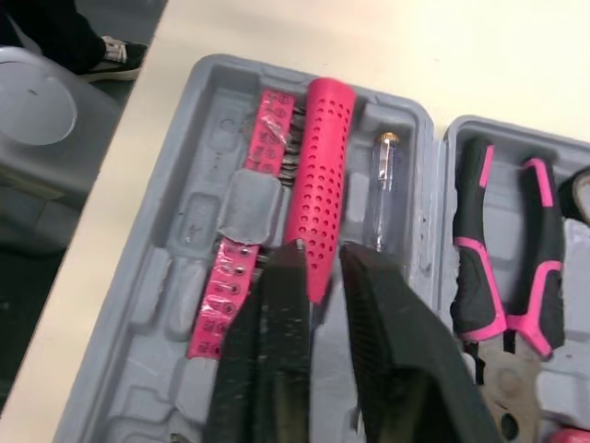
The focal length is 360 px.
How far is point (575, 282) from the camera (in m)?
0.165
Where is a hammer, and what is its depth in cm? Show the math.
Location: (318, 176)
Edge pixels: (293, 186), (342, 194)
Size in pixels = √((342 − 293)² + (194 − 186)²) = 50 px
Physical size ≈ 2.2 cm
Depth = focal length × physical size / size in pixels = 360 × 2.2 / 50 = 15.8 cm
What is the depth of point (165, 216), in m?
0.150
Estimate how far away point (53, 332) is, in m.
0.139
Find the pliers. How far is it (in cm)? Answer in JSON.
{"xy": [476, 281], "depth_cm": 15.3}
